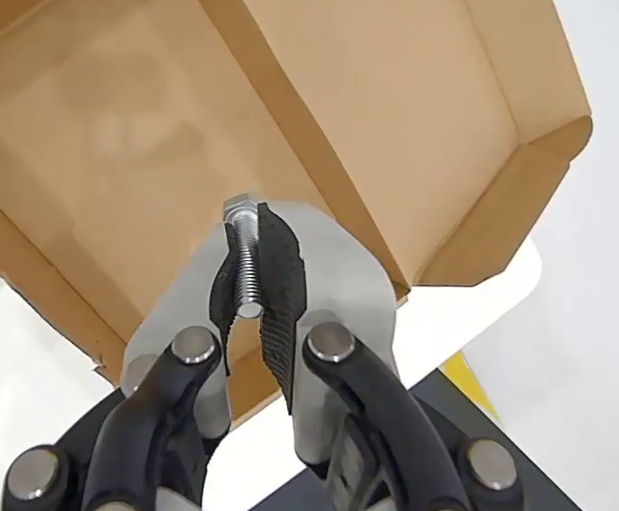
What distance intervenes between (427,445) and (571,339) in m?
1.679

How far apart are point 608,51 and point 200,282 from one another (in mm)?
1500

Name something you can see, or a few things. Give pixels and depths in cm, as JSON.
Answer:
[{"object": "bolt", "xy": [246, 267], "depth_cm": 12.4}]

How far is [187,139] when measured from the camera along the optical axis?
1.083ft

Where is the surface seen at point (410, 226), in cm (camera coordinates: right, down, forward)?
(7.3, -2.2, 34.4)

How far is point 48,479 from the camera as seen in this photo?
0.221 ft

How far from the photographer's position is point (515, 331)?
1.426m

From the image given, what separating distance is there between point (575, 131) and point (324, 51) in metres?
0.270

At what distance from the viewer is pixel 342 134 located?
0.300 m

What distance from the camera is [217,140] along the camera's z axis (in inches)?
13.26

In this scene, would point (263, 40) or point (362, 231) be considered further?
point (362, 231)

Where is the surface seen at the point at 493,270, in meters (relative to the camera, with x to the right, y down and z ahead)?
(0.131, 0.011, 0.332)

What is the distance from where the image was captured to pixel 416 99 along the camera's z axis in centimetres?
34.4

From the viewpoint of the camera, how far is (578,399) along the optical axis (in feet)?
5.288

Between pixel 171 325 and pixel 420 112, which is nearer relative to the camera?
pixel 171 325

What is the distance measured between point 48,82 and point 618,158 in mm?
1514

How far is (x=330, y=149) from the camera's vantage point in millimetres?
300

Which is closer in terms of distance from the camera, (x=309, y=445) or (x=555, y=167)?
(x=309, y=445)
